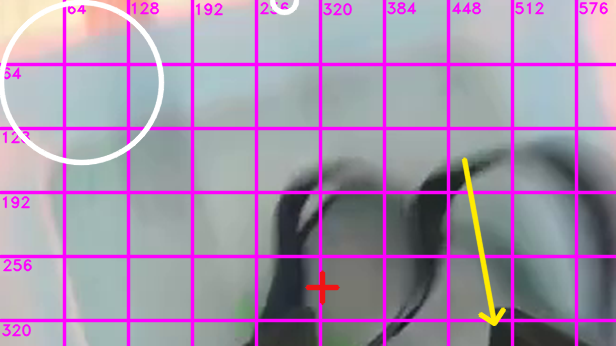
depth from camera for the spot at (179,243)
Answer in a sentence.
The spot at (179,243) sits 0.218 m from the camera.
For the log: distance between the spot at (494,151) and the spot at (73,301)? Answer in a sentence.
The distance of the spot at (494,151) from the spot at (73,301) is about 0.159 m.
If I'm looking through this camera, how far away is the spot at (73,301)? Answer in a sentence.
The camera sees the spot at (73,301) at a depth of 0.220 m.
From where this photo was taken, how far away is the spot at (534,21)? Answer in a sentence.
From the viewpoint of this photo, the spot at (534,21) is 0.216 m away.
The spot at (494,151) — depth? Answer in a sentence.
Relative to the camera, the spot at (494,151) sits at a depth of 0.212 m.
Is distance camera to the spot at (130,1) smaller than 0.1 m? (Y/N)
N
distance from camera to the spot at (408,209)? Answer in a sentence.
In camera coordinates, the spot at (408,209) has a depth of 0.212 m.
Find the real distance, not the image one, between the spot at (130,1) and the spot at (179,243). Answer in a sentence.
The spot at (130,1) and the spot at (179,243) sit about 0.090 m from each other.
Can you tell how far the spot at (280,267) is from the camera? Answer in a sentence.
The camera sees the spot at (280,267) at a depth of 0.214 m.
